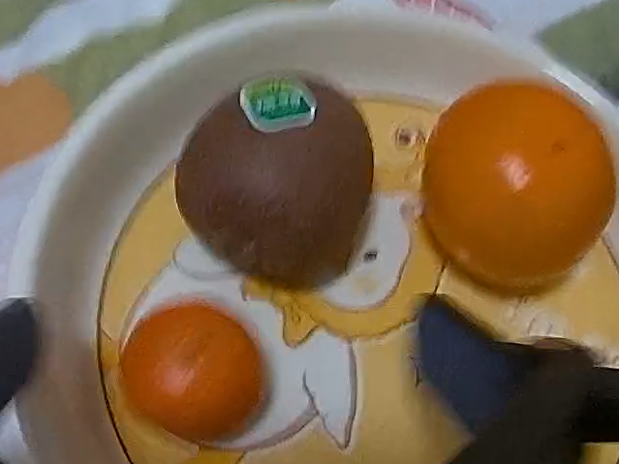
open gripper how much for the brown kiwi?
Around 5.4 centimetres.

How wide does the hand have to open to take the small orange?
Around 3.8 centimetres.

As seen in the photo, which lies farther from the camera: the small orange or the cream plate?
The cream plate.

